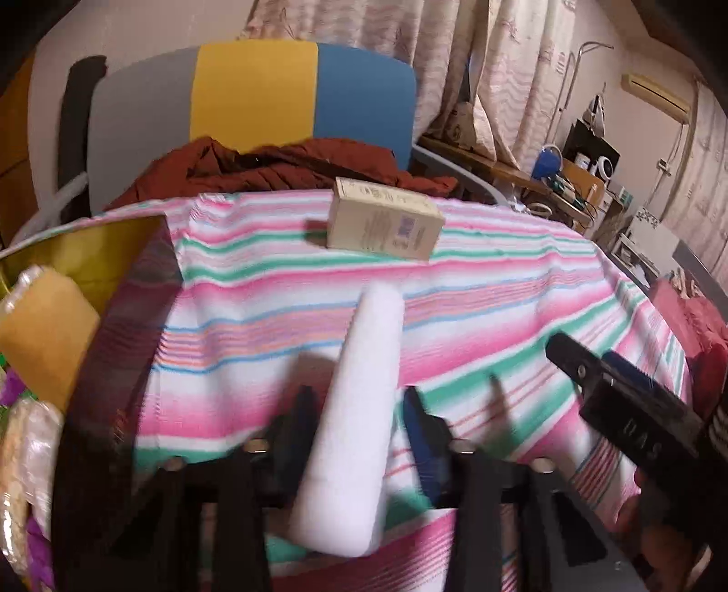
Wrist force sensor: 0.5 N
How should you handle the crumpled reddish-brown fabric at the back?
Pinch a raised fold and lift it slowly so that it doesn't snag or drag other things along.
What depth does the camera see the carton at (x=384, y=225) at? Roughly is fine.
~9 in.
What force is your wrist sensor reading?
0.5 N
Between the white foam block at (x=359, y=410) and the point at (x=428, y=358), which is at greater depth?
The point at (x=428, y=358).
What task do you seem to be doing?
I seem to be picking up or moving a white, rod-shaped object above a striped cloth.
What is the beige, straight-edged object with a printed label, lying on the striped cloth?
Box
